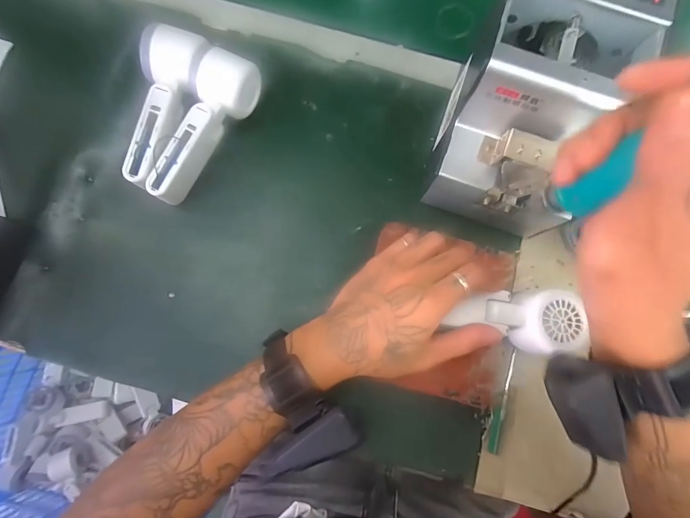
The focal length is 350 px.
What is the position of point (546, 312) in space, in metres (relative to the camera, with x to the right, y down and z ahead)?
(0.169, 0.045, 0.293)

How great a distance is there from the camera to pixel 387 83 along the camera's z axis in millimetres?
397

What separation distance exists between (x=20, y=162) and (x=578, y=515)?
664 millimetres

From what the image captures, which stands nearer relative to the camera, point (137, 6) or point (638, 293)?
point (638, 293)

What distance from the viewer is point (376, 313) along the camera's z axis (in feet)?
0.868

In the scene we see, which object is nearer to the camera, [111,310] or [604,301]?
[604,301]

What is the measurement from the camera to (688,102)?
12.9cm

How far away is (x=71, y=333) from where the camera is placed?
34.9 cm

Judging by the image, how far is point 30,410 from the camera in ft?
2.299

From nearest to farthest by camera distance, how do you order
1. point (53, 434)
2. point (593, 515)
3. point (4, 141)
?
point (593, 515) < point (4, 141) < point (53, 434)

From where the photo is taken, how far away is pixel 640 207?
157mm

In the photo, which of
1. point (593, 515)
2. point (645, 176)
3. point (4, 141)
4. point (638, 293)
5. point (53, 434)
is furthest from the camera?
point (53, 434)

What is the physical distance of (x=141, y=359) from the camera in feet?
1.182

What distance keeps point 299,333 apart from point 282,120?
0.801 ft

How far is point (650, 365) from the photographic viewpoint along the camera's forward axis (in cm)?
19.8

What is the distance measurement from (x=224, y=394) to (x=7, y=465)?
2.565 ft

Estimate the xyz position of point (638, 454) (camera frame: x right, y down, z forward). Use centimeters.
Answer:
(18.9, 12.6, 22.5)

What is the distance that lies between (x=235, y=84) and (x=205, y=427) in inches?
12.23

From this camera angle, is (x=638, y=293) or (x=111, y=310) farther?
(x=111, y=310)

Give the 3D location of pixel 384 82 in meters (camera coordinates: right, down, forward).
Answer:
(0.045, -0.201, 0.397)

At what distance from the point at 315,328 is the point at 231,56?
276 mm

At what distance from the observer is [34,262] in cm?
34.2

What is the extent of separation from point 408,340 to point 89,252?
332 millimetres
